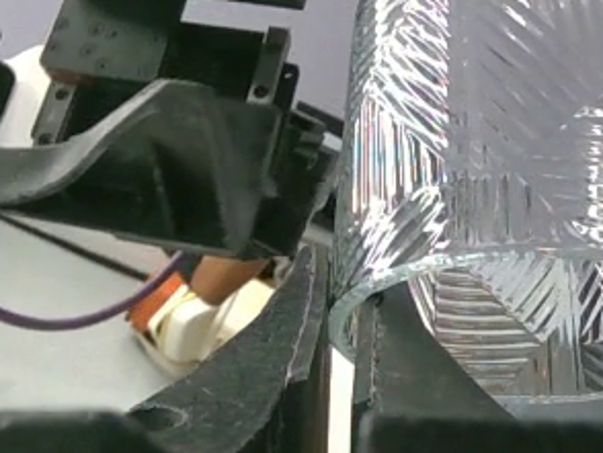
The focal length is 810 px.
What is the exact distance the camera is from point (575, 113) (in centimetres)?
11.2

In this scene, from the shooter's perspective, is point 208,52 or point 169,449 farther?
point 208,52

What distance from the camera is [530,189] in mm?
107

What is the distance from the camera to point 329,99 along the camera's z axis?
872mm

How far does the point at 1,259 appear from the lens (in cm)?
329.5

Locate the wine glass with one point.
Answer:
[542, 146]

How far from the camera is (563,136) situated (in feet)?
0.363

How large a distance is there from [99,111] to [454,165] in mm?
243

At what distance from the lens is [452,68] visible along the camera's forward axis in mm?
122

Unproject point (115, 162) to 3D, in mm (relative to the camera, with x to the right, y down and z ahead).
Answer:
(-61, -22, 276)

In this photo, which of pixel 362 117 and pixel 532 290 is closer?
pixel 362 117

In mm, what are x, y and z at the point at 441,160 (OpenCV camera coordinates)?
(20, -9, 114)

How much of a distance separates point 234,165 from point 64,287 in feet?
10.392

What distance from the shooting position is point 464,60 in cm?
12.1

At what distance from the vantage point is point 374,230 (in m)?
0.117

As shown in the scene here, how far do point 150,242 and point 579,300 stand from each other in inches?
6.89

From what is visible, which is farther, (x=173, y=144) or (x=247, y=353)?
(x=173, y=144)

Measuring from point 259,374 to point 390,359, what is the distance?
1.5 cm
